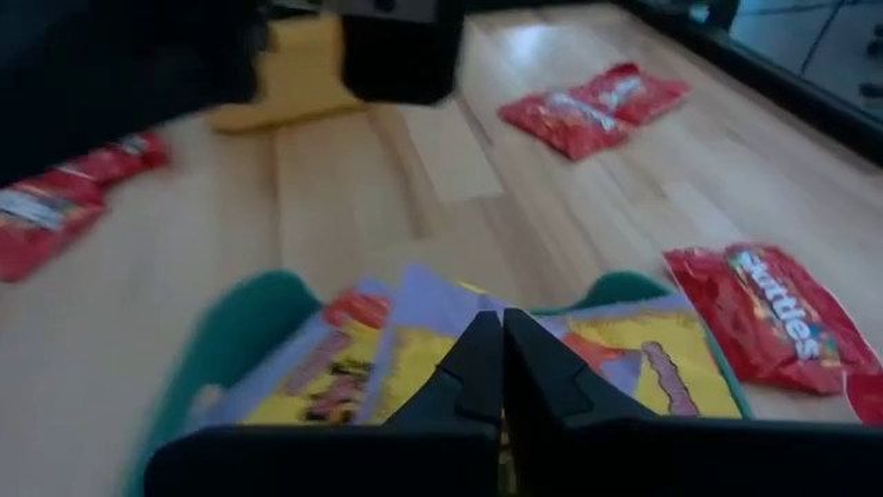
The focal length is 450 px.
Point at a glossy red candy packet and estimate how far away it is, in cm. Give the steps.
Location: (792, 343)
Edges: (730, 245), (824, 393)
Span in the image = sqrt((824 - 730)^2 + (393 - 245)^2) = 175 px
True span ≈ 7.7 cm
Depth = focal length * true span / span in the image = 450 * 7.7 / 175 = 19.8 cm
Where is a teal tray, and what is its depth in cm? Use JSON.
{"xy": [253, 319], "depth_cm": 14.7}
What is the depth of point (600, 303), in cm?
14.9
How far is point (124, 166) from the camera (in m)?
0.28
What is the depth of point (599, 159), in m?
0.30
